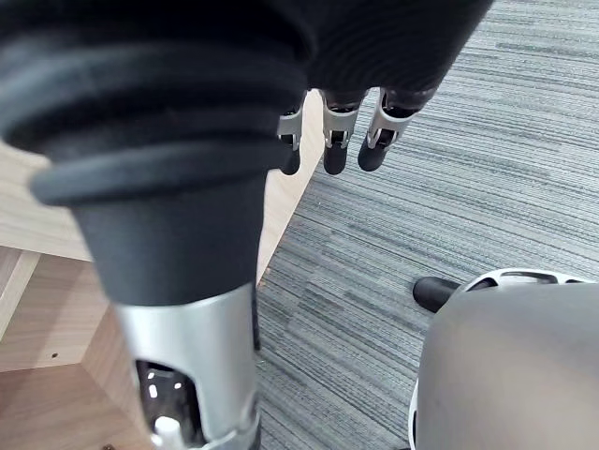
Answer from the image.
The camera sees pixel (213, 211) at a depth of 5.6 centimetres.
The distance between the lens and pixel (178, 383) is 6.1 centimetres.
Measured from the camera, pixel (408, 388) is 51.7 centimetres away.
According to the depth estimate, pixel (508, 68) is 57.4 centimetres from the camera.
